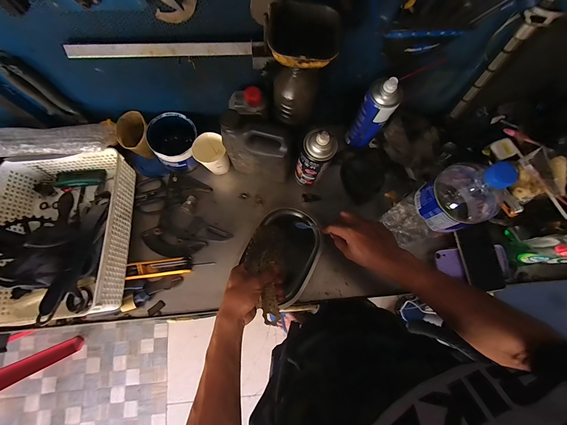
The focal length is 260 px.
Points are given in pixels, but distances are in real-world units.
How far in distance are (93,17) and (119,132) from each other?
230 millimetres

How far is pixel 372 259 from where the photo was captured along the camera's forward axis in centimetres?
44.8

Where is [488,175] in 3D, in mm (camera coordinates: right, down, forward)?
(246, -44, 310)

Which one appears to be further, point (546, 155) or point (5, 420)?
point (5, 420)

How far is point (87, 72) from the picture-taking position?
1.458 feet

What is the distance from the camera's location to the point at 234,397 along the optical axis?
0.379 meters

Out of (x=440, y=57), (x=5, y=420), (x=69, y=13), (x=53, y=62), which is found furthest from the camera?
(x=5, y=420)

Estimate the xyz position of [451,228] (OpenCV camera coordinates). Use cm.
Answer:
(25.5, 2.4, 39.1)

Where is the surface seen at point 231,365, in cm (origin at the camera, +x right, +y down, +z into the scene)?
(-7.9, 23.4, 39.5)

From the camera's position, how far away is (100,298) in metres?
0.456

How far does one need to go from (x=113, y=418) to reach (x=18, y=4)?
157.5 cm

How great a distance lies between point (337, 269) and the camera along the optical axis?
1.887 feet

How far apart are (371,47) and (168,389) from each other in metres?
1.538

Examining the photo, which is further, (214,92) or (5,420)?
(5,420)

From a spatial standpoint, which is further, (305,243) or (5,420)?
(5,420)

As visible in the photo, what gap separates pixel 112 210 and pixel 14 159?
0.216 metres

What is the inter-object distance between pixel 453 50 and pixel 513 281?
0.495 meters

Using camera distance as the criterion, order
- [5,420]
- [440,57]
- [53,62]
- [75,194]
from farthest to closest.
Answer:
[5,420]
[75,194]
[440,57]
[53,62]

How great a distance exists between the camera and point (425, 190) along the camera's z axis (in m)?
0.392

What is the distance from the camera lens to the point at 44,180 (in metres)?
0.605

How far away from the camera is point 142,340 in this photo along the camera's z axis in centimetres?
128.8

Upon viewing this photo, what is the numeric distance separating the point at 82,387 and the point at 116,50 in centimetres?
154.5

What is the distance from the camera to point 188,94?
1.717 ft
